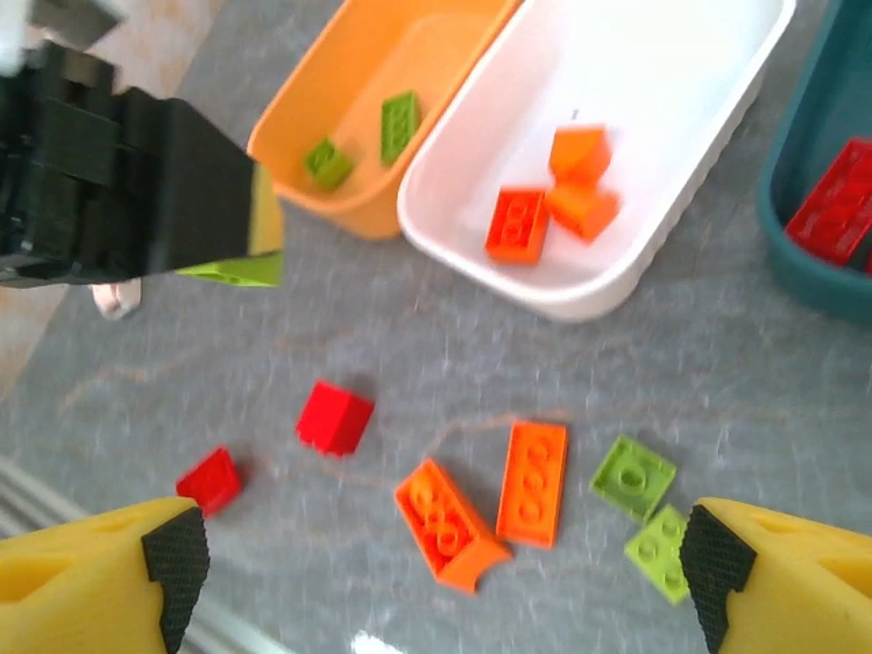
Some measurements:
[request] Compared with the spot now at the image centre, does the shallow white plastic tub at pixel (x=668, y=71) slip out of the picture later or earlier when the camera turns left?
[reply] earlier
[request] After a horizontal flip of this frame, like a selfie preview, where would the shallow white plastic tub at pixel (x=668, y=71) appear: left or right?
[reply] left
